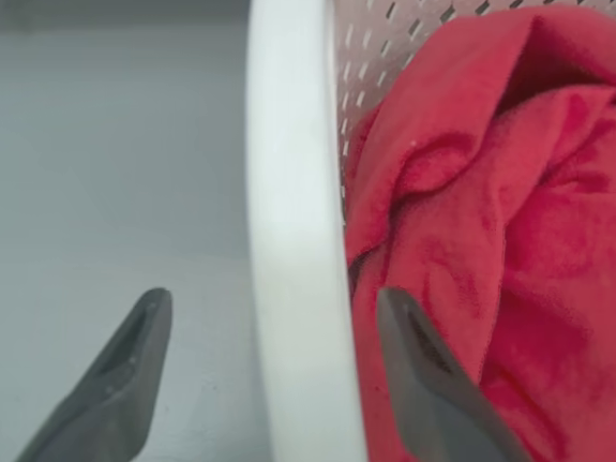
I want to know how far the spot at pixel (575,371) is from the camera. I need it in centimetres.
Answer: 11.1 cm.
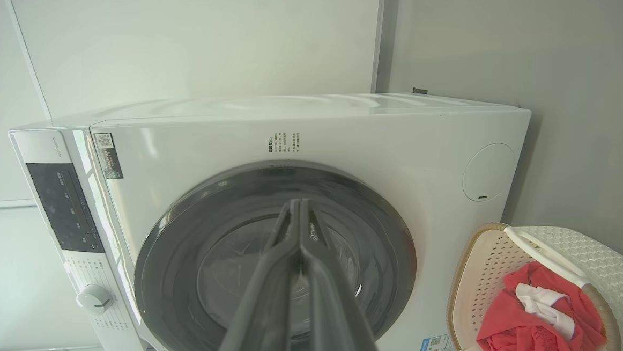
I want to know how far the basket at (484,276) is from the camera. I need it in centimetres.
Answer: 46.5 cm.
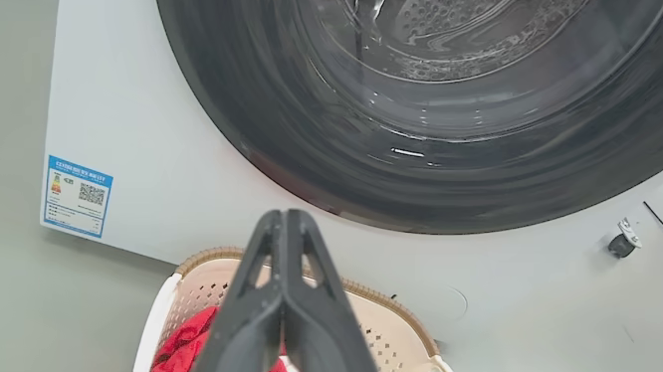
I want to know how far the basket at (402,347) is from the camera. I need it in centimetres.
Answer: 55.0 cm.
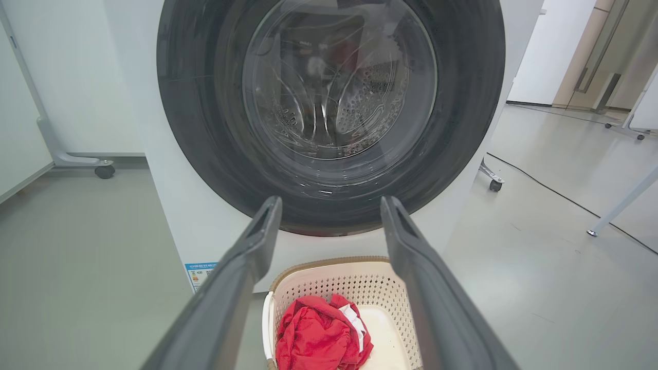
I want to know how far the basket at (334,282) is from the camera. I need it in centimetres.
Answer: 55.1 cm.
